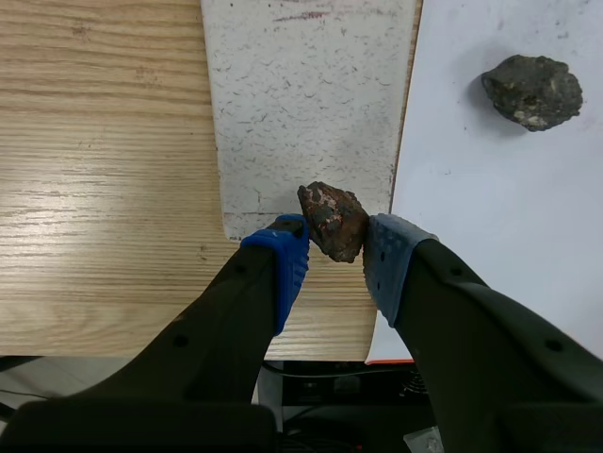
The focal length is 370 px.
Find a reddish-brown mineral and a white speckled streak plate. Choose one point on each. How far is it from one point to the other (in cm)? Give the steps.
Reddish-brown mineral: pixel (332, 220), depth ≈ 12.7 cm
White speckled streak plate: pixel (301, 105), depth ≈ 11.7 cm
Offset across the image ≈ 3.7 cm
Depth offset = 12.7 - 11.7 = 1.0 cm
Distance = √(offset across the image² + depth offset²) = √(3.7² + 1.0²) = 3.8 cm
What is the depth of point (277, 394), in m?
0.427
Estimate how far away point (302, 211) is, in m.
0.135
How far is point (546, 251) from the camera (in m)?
0.157
